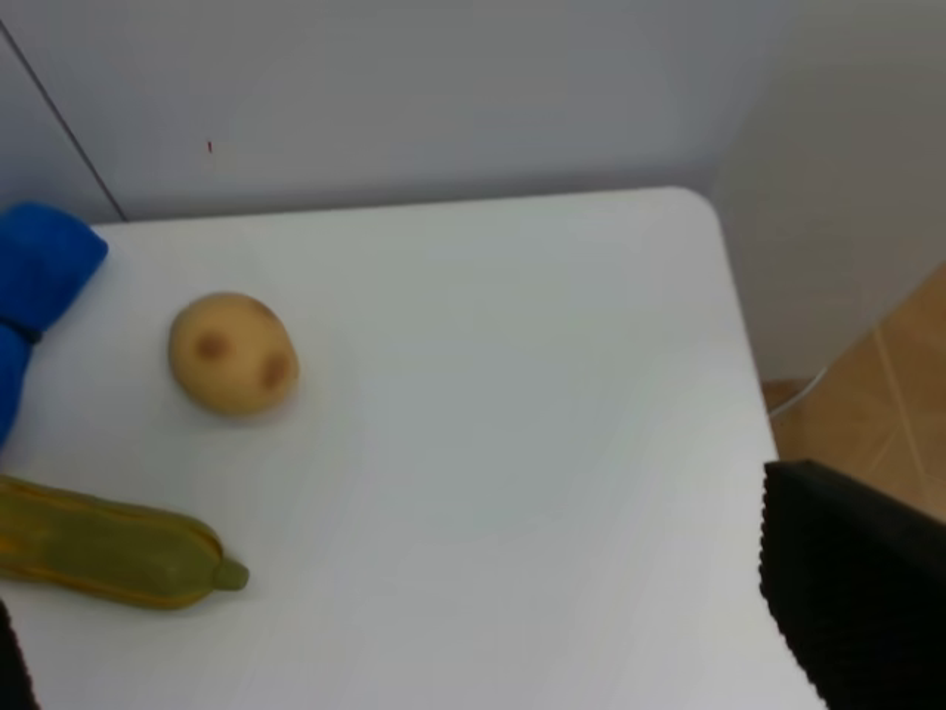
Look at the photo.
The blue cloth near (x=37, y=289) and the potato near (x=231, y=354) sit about 5.1 in from each other.
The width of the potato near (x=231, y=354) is 2.8 in.
